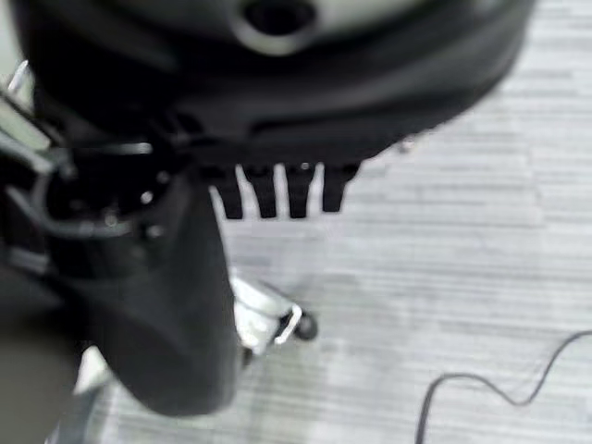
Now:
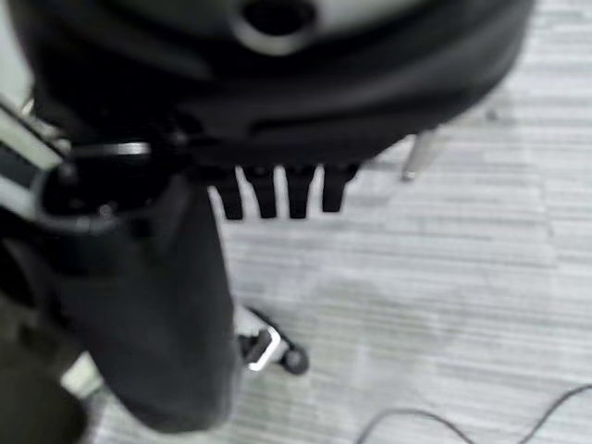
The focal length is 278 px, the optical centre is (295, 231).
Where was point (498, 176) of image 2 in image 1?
[489, 145]
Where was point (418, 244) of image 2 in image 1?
[417, 212]
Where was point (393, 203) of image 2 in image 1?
[392, 173]
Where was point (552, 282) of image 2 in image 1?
[541, 241]
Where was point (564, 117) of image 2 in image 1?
[548, 88]
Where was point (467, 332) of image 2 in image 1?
[466, 290]
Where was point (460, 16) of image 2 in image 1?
on the gripper
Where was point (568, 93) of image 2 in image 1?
[550, 67]
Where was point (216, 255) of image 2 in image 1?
on the gripper
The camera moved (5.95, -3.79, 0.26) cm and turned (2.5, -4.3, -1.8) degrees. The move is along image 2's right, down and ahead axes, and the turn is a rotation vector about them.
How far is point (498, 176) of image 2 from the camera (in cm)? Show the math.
Match in image 1: (489, 145)
Lens distortion: small
Without the rotation = (489, 145) rotated by (-2.5, 4.3, 1.8) degrees = (522, 160)
Disparity in x = 522 − 498 = 24 px
Pixels from centre = 522 − 295 = 227 px
Depth = (focal length × move right − pixels from centre × move ahead) ÷ disparity = (278 × 5.95 − 227 × 0.26) ÷ 24 = (1654.1 − 59.02) ÷ 24 = 1595.08 ÷ 24 = 66.5 cm
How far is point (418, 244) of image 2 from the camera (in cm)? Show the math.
Match in image 1: (417, 212)
Lens distortion: small
Without the rotation = (417, 212) rotated by (-2.5, 4.3, 1.8) degrees = (443, 228)
Disparity in x = 443 − 418 = 25 px
Pixels from centre = 443 − 295 = 148 px
Depth = (focal length × move right − pixels from centre × move ahead) ÷ disparity = (278 × 5.95 − 148 × 0.26) ÷ 25 = (1654.1 − 38.48) ÷ 25 = 1615.62 ÷ 25 = 64.6 cm
